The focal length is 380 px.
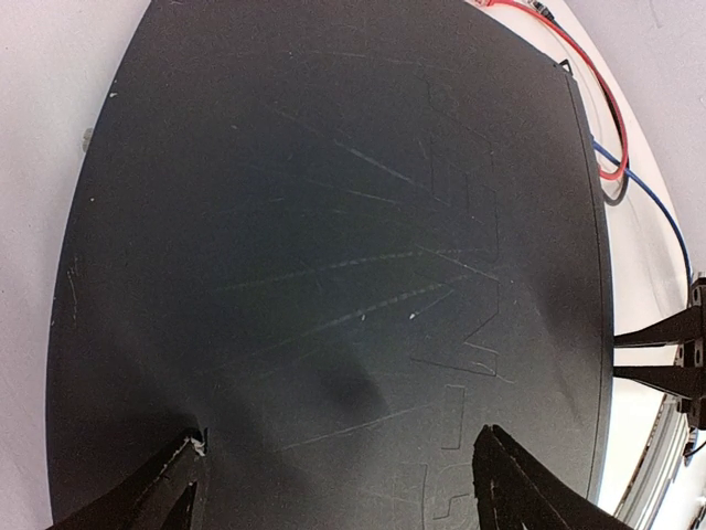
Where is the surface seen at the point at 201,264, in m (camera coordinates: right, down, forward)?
(-0.041, 0.002, 0.105)

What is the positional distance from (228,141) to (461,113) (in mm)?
112

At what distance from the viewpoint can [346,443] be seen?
0.112 metres

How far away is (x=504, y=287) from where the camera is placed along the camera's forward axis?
0.155m

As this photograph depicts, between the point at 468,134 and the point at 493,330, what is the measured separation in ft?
0.297

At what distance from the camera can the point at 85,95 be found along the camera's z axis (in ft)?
0.420

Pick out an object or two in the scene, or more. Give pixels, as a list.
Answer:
- red wire (622,128)
- blue cable (670,216)

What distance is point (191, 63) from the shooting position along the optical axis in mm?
115

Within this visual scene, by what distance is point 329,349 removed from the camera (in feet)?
0.380

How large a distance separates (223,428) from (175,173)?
0.254 ft

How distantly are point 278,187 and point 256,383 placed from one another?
6.2 cm

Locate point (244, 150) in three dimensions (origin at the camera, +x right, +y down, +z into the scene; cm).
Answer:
(-3.2, -3.5, 11.7)

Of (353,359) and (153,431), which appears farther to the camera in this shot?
(353,359)

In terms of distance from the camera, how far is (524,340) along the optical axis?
15.6 centimetres

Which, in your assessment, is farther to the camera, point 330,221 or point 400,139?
point 400,139

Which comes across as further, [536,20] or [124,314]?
[536,20]

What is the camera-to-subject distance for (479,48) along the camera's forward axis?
18.7 cm

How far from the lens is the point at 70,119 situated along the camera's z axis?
0.124m
